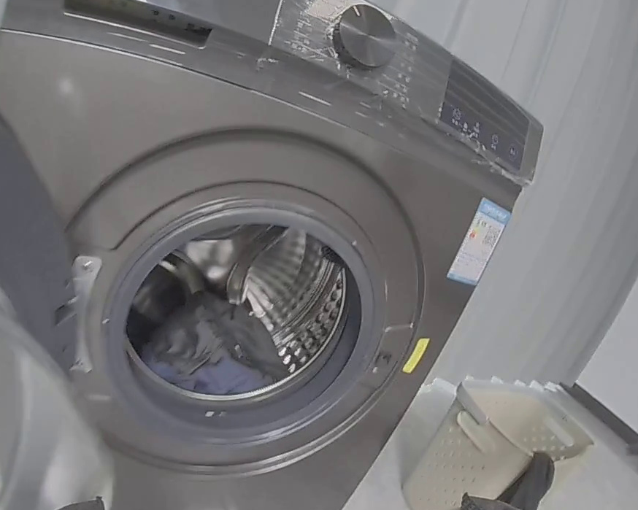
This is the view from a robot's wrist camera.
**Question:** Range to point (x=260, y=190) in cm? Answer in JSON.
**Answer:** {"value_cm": 36.4}

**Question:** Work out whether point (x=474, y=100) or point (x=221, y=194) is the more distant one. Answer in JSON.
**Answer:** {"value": "point (x=474, y=100)"}

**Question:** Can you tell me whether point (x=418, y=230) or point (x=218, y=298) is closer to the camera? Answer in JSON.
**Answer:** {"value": "point (x=418, y=230)"}

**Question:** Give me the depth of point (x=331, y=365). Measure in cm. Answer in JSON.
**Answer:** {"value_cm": 51.5}

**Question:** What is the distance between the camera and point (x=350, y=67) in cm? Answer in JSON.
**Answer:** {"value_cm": 33.3}

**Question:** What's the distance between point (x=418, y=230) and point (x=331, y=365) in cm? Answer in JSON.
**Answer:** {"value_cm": 22.0}

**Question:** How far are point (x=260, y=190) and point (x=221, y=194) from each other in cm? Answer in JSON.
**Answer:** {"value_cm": 3.8}

